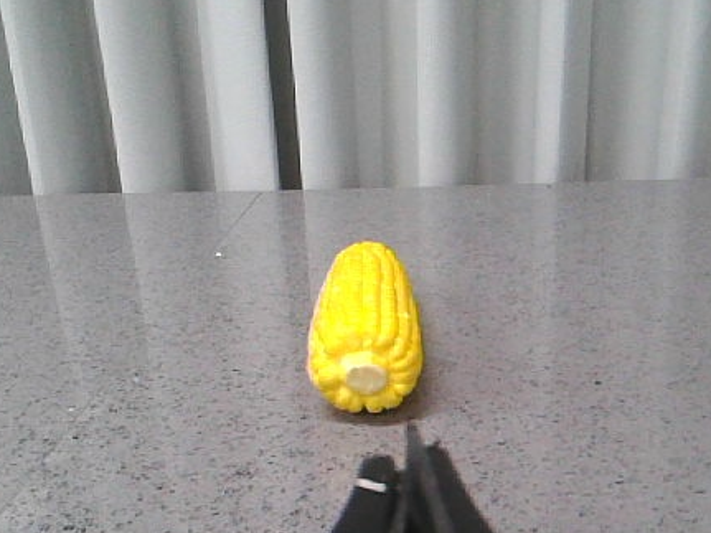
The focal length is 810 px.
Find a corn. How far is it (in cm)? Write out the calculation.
Pixel: (363, 337)
Endpoints: (310, 327), (418, 327)
Apparent size = 418 − 310 = 108 px
Real size ≈ 4.8 cm
Depth = focal length × real size ÷ apparent size = 810 × 4.8 ÷ 108 = 36.0 cm
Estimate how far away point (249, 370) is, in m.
0.403
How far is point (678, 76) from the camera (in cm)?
72.4
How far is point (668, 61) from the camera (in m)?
0.726
